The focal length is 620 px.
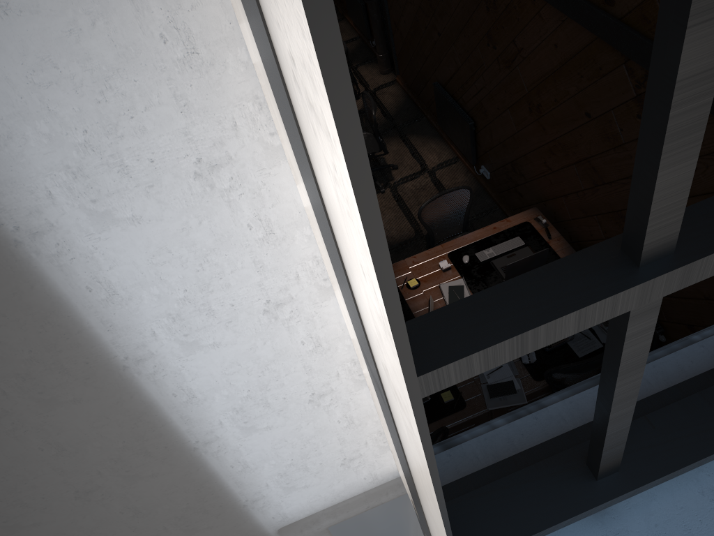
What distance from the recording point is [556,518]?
1484 millimetres

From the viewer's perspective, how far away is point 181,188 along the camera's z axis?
0.99 metres

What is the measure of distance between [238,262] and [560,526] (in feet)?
3.33

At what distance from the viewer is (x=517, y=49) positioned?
5295mm

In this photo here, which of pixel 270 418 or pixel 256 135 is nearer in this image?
pixel 256 135

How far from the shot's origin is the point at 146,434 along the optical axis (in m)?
1.38

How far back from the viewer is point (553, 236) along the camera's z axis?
221 inches

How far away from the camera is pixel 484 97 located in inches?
253

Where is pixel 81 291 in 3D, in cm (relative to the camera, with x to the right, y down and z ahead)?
(-47, 4, 106)

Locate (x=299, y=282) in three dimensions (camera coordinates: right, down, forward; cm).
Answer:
(-11, 3, 122)

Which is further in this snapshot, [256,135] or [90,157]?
[256,135]

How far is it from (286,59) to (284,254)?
753 millimetres

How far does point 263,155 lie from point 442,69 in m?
6.75

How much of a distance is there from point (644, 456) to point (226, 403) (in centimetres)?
103

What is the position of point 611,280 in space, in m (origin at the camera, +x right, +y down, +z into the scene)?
(0.39, 0.02, 0.94)

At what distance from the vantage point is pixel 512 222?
5831 mm

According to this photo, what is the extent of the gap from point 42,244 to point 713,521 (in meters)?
1.73

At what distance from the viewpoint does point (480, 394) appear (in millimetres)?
4706

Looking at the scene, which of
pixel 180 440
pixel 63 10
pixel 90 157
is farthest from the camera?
pixel 180 440

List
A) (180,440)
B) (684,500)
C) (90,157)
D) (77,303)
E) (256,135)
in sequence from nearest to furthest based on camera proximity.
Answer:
(90,157) < (256,135) < (77,303) < (180,440) < (684,500)

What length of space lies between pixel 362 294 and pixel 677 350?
5.93 feet

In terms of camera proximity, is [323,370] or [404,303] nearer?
[323,370]

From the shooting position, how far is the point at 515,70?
5474 millimetres
